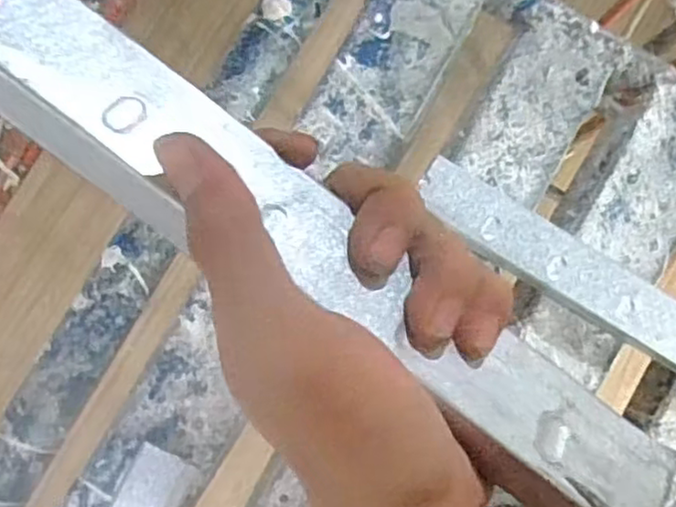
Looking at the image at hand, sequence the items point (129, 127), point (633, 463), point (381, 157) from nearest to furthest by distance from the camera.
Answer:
point (129, 127), point (633, 463), point (381, 157)

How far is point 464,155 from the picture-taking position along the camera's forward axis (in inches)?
18.79

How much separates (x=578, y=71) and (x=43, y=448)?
0.44 m

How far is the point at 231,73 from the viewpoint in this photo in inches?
18.59

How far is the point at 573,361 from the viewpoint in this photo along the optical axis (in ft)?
1.52

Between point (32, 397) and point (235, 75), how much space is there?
24.8 centimetres

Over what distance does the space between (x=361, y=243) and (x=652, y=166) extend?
14.17 inches

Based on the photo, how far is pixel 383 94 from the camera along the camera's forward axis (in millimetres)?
476

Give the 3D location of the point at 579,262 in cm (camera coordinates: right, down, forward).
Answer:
(15.7, 0.6, 44.9)

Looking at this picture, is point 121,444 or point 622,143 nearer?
point 121,444

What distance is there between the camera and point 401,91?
1.563 ft

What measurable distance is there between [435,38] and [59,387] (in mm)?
340

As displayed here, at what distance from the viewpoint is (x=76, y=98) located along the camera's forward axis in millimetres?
186

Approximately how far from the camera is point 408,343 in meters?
0.20

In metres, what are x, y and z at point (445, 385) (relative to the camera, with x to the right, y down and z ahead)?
(0.030, 0.037, 0.194)

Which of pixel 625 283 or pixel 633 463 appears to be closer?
pixel 633 463

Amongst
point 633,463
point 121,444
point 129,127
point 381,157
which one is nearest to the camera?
point 129,127

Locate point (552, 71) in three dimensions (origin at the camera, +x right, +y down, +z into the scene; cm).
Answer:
(14.9, -12.6, 48.5)

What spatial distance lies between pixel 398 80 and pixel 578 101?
127mm

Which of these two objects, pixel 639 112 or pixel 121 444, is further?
pixel 639 112

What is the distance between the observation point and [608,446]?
0.695 ft

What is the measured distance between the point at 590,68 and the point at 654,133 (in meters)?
0.06

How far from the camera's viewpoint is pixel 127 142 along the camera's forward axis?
0.613 feet
